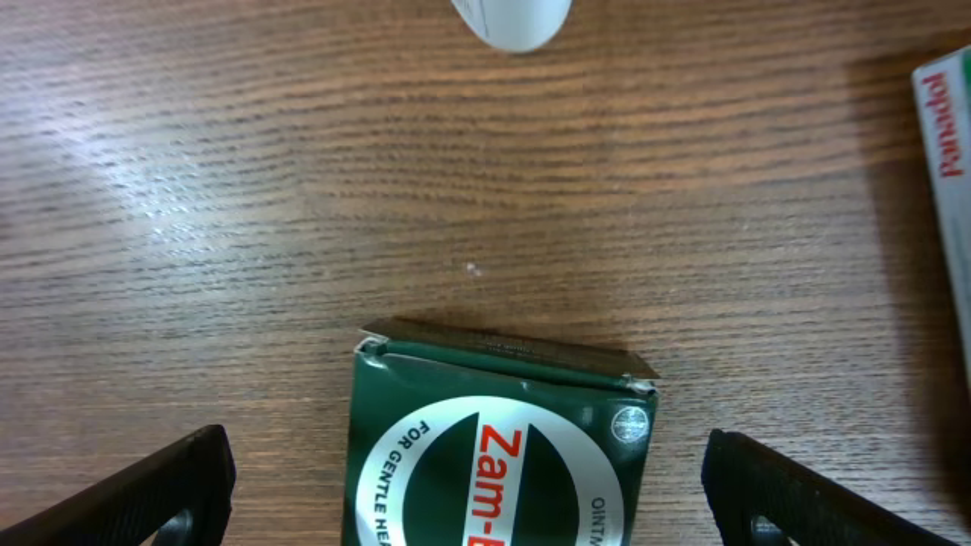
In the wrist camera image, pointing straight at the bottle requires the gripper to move up.
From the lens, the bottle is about 110mm away.
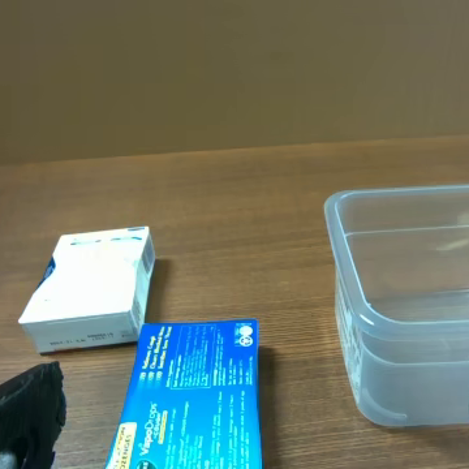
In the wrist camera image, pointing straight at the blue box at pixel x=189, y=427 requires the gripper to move down.
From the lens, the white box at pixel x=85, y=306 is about 301mm away.
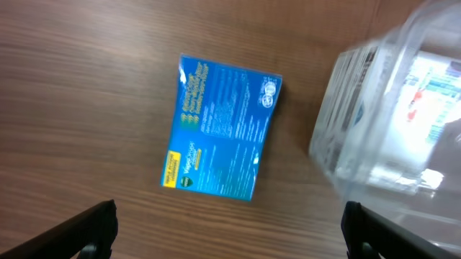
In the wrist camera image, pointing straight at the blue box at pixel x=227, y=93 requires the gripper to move up.
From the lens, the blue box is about 185mm away.
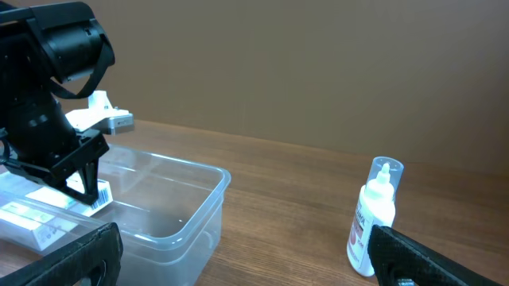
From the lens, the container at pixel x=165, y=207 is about 372mm away.
